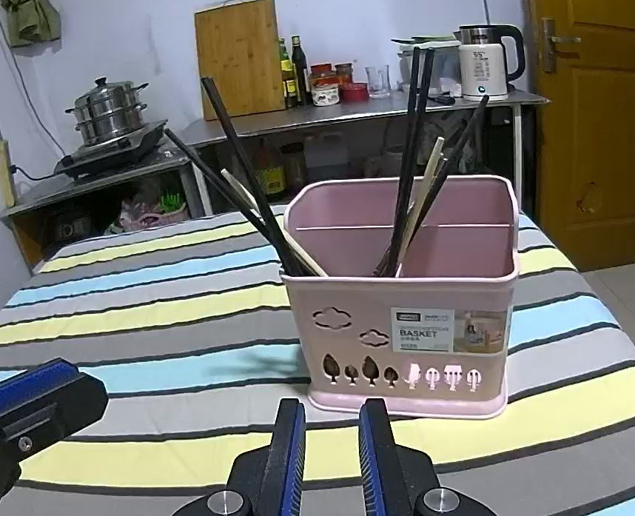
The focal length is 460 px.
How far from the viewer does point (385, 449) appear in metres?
0.094

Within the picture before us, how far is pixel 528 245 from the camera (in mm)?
478

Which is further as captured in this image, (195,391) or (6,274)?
(6,274)

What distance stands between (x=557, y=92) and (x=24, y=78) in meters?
1.984

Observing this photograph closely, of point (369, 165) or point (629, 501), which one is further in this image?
point (369, 165)

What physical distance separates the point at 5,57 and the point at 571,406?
195.4 centimetres

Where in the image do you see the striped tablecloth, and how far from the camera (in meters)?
(182, 320), 0.460 meters

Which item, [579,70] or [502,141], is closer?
[579,70]

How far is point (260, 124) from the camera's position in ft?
4.481

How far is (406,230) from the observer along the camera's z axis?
27.7 cm

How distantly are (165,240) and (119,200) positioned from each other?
3.161 ft

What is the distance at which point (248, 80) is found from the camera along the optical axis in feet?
5.170

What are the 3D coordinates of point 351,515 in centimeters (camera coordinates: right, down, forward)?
(1.9, 15.0, 23.5)

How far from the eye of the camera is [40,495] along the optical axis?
26.9cm

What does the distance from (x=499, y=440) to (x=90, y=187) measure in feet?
4.507

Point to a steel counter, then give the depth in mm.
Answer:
(368,109), 1336 mm

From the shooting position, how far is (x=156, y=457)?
297 millimetres

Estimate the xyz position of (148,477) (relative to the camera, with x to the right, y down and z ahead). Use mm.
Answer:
(-122, 153, 281)

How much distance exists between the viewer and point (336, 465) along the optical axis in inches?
10.68

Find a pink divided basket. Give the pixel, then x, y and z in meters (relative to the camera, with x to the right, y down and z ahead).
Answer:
(405, 320), at (0.052, 0.037, 0.268)
